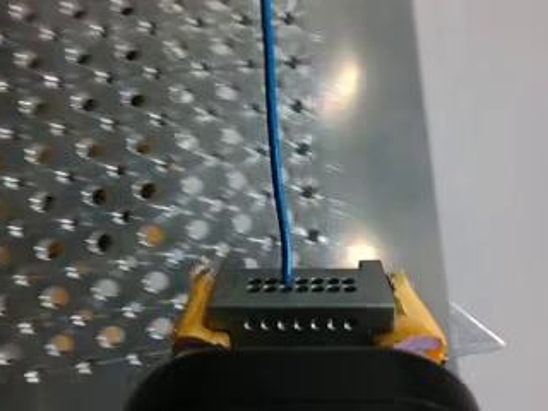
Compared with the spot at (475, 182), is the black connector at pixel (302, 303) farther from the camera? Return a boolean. false
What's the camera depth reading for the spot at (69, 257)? Roughly 21.7 cm from the viewpoint.
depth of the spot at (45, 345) Close to 21.4 cm.
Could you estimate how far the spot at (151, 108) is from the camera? It's 22.6 cm away.
